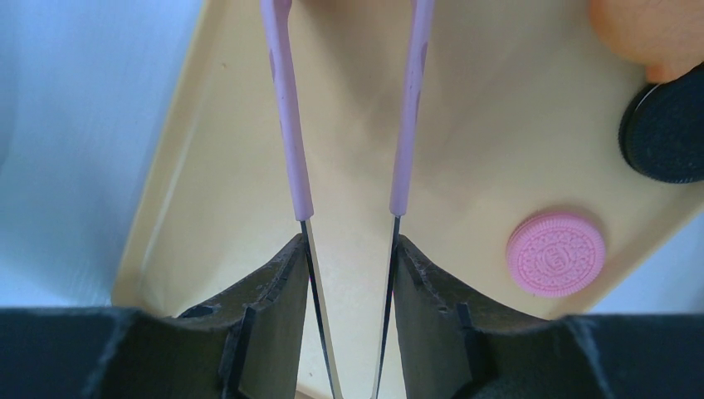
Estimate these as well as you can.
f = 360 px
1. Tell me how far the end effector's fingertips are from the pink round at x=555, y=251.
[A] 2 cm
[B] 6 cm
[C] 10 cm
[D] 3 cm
[C]
